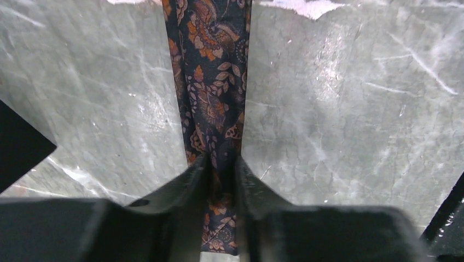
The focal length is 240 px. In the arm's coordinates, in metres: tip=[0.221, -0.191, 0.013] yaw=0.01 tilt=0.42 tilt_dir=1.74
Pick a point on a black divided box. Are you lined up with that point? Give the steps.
Black divided box: pixel (26, 147)
Going straight down, the gripper lands at: (221, 160)
Offset right in the picture ≈ -0.119 m
Offset up in the picture ≈ 0.010 m
Picture right, in the arm's axes = (cos(yaw), sin(yaw)) = (cos(0.01), sin(0.01)) = (1.000, 0.010)
Picture up, in the arm's axes = (-sin(yaw), cos(yaw)) = (-0.010, 1.000)
Move = offset right * picture right + offset up * picture up = -0.119 * (1.000, 0.010) + 0.010 * (-0.010, 1.000) = (-0.119, 0.009) m
New position = tip + move = (0.221, -0.191) + (-0.119, 0.009) = (0.102, -0.182) m
Length of the move = sqrt((-0.119)^2 + 0.009^2) = 0.119 m
Lined up (within 0.02 m)? 0.119 >= 0.02, so no
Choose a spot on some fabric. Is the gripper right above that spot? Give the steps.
Fabric: pixel (207, 23)
Going straight down, the gripper lands at: (221, 160)
Offset right in the picture ≈ -0.005 m
Offset up in the picture ≈ 0.079 m
Picture right, in the arm's axes = (cos(yaw), sin(yaw)) = (cos(0.01), sin(0.01)) = (1.000, 0.010)
Picture up, in the arm's axes = (-sin(yaw), cos(yaw)) = (-0.010, 1.000)
Move = offset right * picture right + offset up * picture up = -0.005 * (1.000, 0.010) + 0.079 * (-0.010, 1.000) = (-0.006, 0.079) m
New position = tip + move = (0.221, -0.191) + (-0.006, 0.079) = (0.215, -0.112) m
Length of the move = sqrt((-0.006)^2 + 0.079^2) = 0.079 m
Lined up (within 0.02 m)? 0.079 >= 0.02, so no
